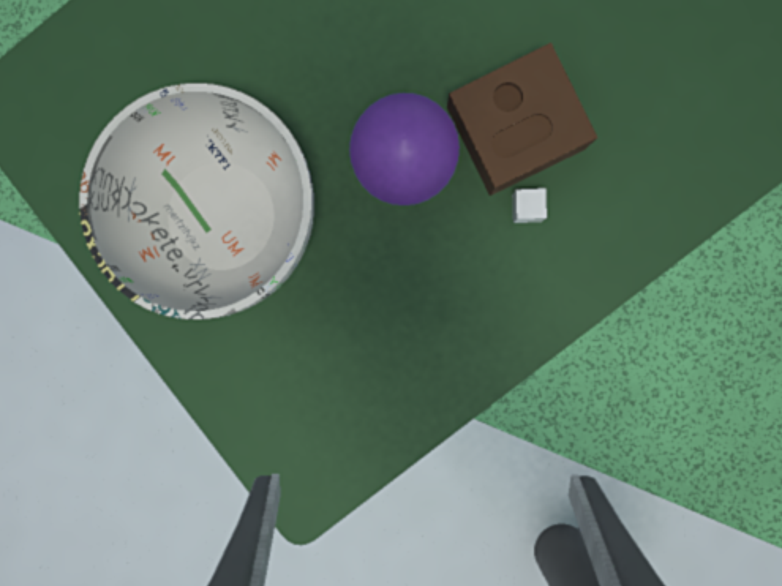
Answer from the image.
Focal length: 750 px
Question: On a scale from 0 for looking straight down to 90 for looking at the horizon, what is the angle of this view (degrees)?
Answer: 3

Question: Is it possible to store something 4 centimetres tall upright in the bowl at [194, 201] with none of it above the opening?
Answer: Yes.

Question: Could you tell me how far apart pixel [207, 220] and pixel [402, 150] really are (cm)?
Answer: 16

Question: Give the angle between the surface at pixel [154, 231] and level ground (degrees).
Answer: 43

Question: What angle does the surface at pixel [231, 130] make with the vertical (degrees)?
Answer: 34

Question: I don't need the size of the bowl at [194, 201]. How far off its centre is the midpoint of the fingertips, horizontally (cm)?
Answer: 18

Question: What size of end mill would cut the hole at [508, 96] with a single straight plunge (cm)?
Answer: 2

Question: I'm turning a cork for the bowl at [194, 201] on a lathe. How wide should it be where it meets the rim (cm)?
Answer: 14

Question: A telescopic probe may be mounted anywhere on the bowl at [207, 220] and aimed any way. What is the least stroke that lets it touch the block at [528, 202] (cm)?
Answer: 14

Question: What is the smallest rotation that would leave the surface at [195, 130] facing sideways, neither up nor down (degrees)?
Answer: 34

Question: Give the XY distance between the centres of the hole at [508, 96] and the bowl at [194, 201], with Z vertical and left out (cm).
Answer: 22

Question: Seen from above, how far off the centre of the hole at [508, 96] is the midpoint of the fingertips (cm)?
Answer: 20

